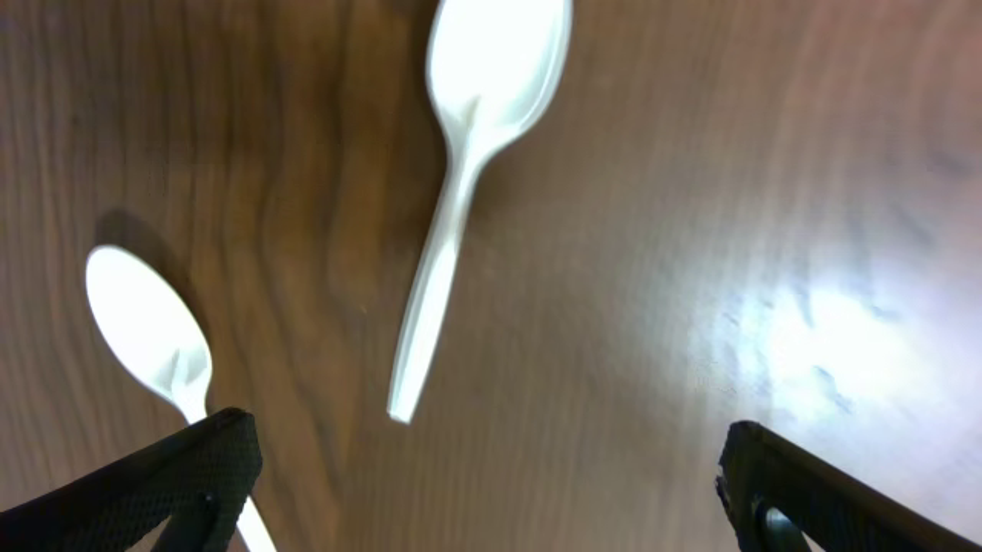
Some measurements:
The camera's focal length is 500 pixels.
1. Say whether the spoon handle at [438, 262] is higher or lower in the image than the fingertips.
Higher
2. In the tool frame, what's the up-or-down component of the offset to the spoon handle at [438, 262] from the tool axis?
0.1 inches up
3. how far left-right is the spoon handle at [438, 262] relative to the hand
0.7 inches to the left
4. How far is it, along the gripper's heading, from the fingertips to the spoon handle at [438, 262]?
Around 3.4 inches
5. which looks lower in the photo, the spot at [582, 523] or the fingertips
The spot at [582, 523]
